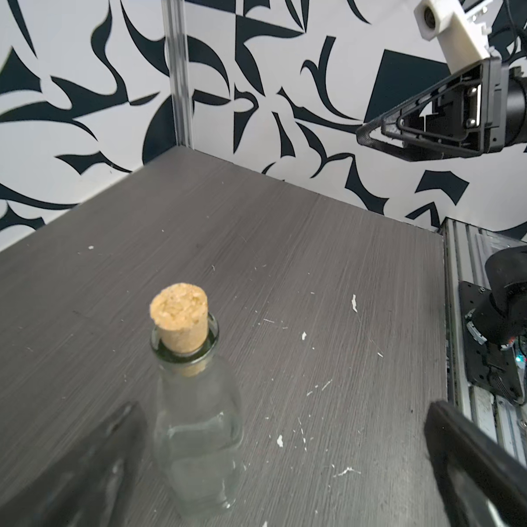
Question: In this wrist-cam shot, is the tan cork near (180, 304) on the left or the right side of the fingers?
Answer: left

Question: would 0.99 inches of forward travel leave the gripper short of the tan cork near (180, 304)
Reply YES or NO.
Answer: YES

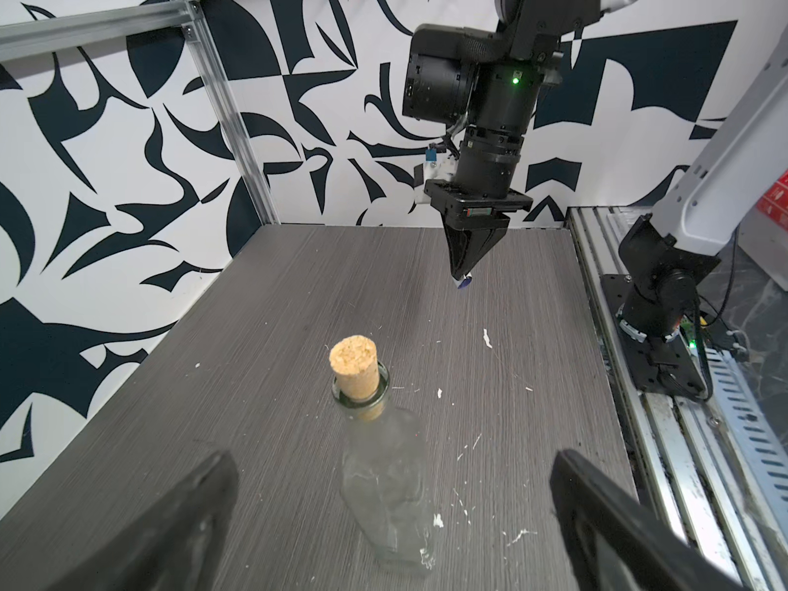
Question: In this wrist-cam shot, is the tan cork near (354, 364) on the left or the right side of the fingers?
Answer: left

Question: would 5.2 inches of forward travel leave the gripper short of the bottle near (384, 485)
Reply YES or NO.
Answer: NO

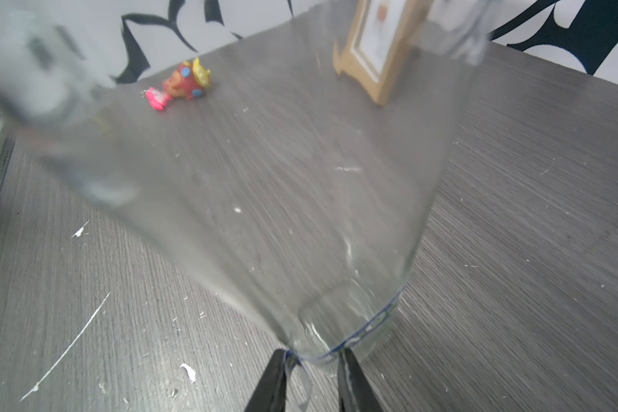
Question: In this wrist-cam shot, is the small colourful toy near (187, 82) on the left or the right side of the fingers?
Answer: left

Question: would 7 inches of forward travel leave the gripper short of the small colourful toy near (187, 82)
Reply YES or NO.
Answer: YES

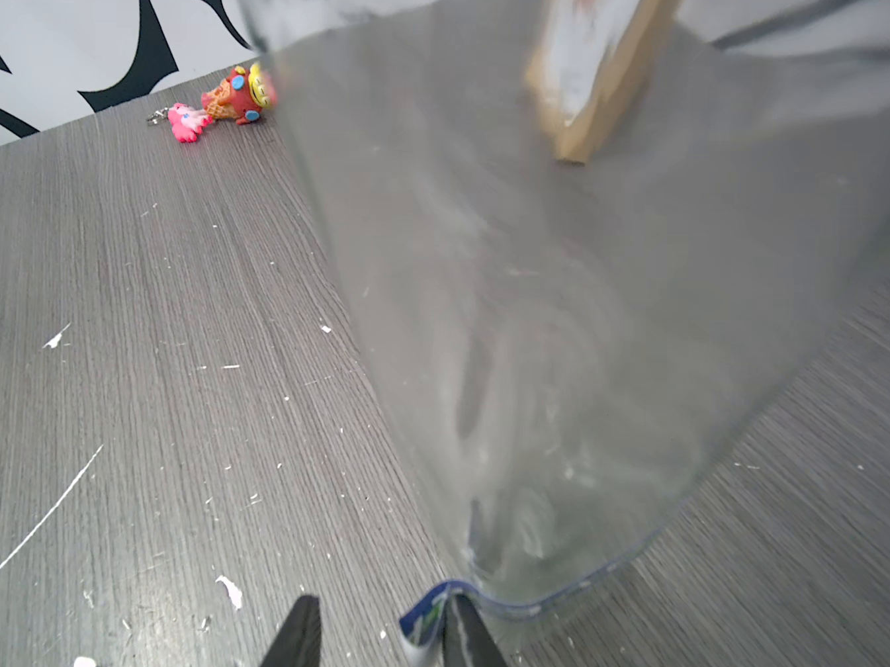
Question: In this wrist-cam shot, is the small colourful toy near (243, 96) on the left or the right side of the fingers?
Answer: left

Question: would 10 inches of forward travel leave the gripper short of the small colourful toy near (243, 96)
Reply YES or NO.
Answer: YES

